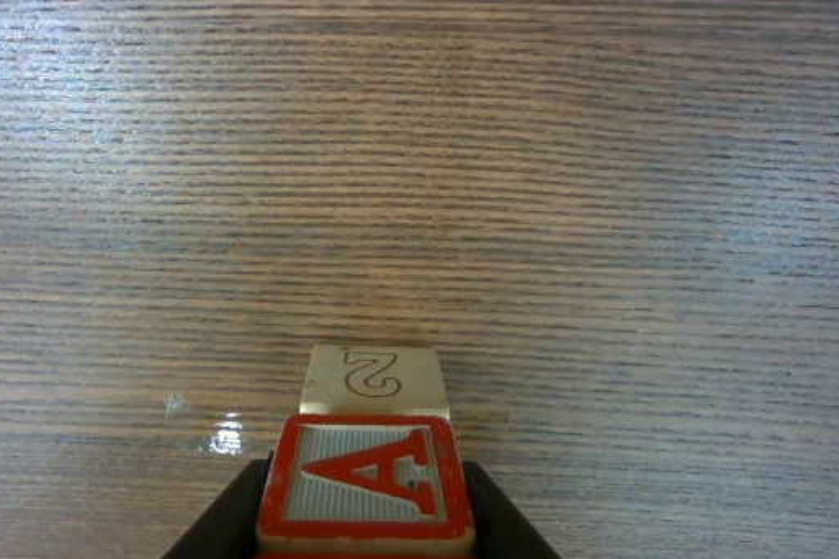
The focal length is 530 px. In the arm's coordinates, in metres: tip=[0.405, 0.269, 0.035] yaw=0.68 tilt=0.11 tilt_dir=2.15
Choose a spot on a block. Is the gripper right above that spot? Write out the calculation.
Block: at (367, 378)
Going straight down, the gripper lands at: (366, 376)
Offset right in the image ≈ 0.000 m
Offset up in the image ≈ 0.011 m
Image right, in the arm's axes = (cos(yaw), sin(yaw)) = (cos(0.68), sin(0.68)) = (0.778, 0.629)
Image up, in the arm's axes = (-sin(yaw), cos(yaw)) = (-0.629, 0.778)
Move = offset right · image right + offset up · image up = 0.000 · (0.778, 0.629) + 0.011 · (-0.629, 0.778) = (-0.007, 0.009) m
Goal = tip + move = (0.405, 0.269) + (-0.007, 0.009) = (0.398, 0.278) m
Distance to move = √((-0.007)² + 0.009²) = 0.011 m
Lined up (within 0.02 m)? 0.011 < 0.02, so yes
